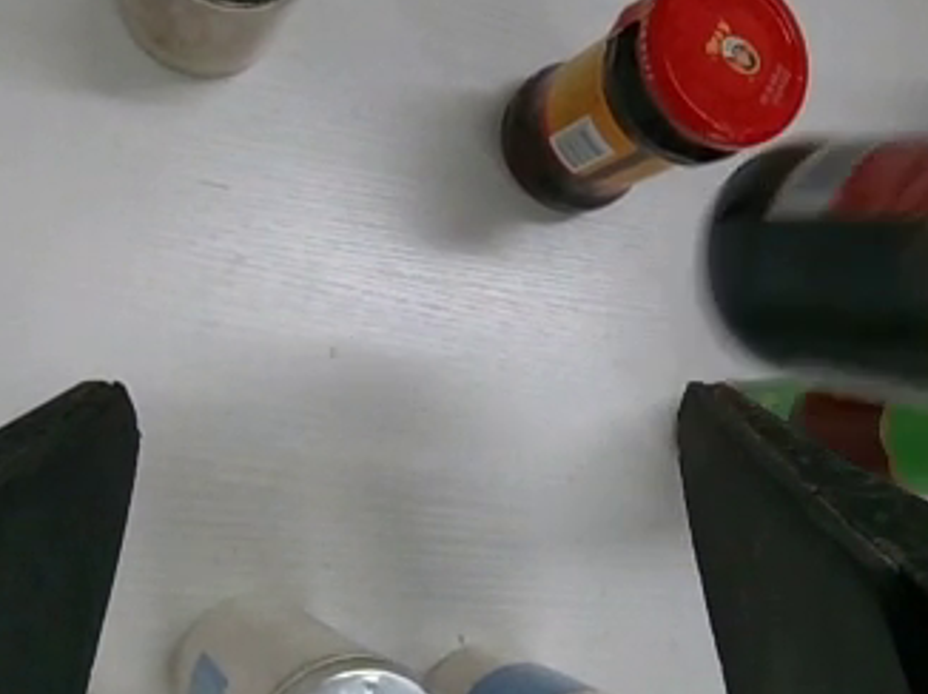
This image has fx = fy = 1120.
Prompt: Would a 9 cm advance of the TCP along its approach vector fall short of the red-lidded jar at pixel (698, 75)? True or false?
Response: True

Prompt: State the lateral offset of the red-lidded jar at pixel (698, 75) with respect to the gripper tips. I need it in cm.
Response: Right: 9.1 cm

